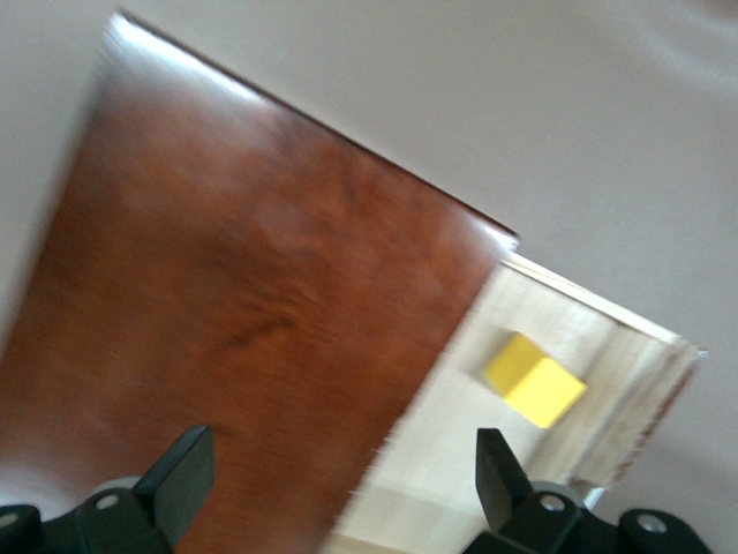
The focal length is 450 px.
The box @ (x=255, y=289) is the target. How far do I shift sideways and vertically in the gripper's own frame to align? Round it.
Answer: left by 6 centimetres, up by 5 centimetres
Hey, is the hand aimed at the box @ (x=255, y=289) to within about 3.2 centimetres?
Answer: nope
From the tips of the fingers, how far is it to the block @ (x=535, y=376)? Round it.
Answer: ~23 centimetres
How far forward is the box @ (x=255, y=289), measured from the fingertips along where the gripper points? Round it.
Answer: ~12 centimetres
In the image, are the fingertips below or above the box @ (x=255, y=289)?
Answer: below
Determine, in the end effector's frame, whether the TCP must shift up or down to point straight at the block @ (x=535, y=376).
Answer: down
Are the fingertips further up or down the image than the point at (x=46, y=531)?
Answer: up
